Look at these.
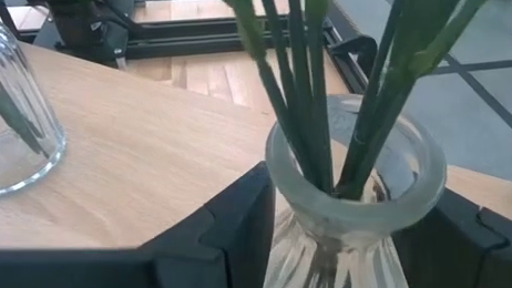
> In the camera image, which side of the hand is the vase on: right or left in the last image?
left
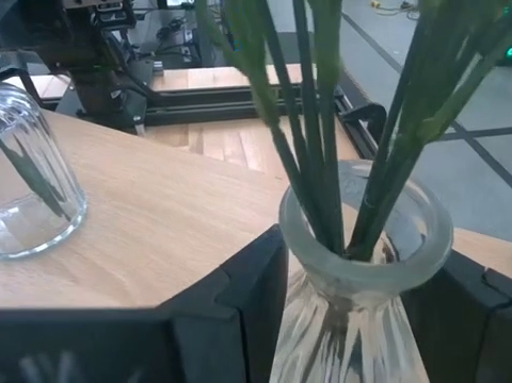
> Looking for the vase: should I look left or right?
left
